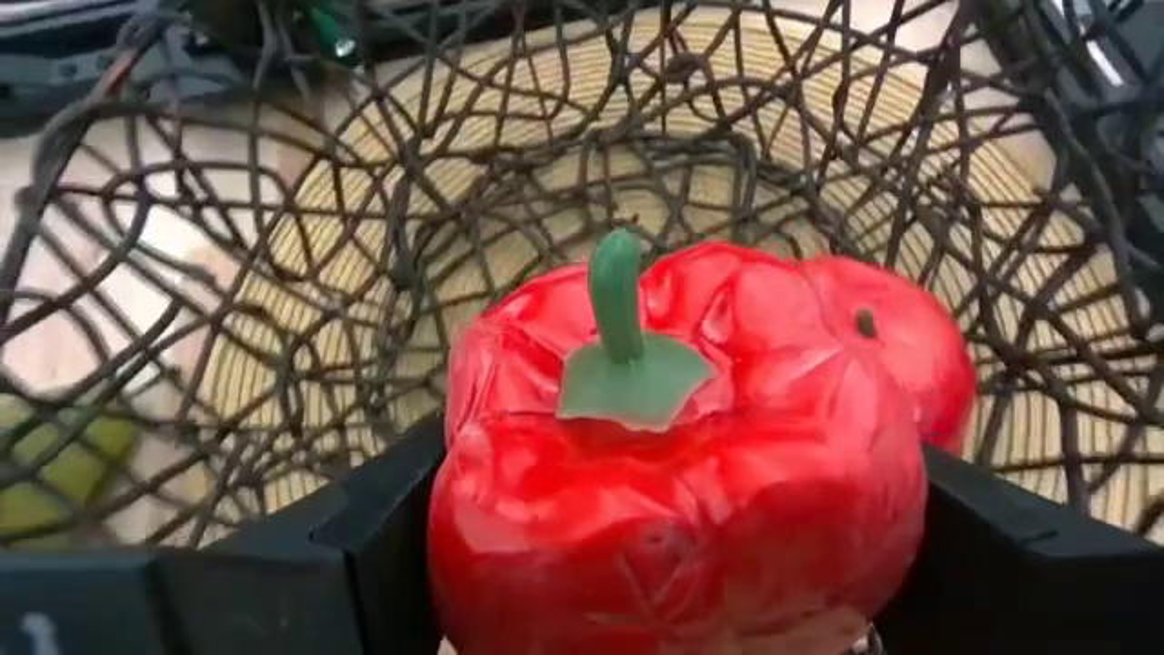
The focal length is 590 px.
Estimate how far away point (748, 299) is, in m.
0.086
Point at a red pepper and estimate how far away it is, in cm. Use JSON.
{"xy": [677, 510], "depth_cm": 6.4}
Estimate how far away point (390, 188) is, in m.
0.260
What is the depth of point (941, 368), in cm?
13.9
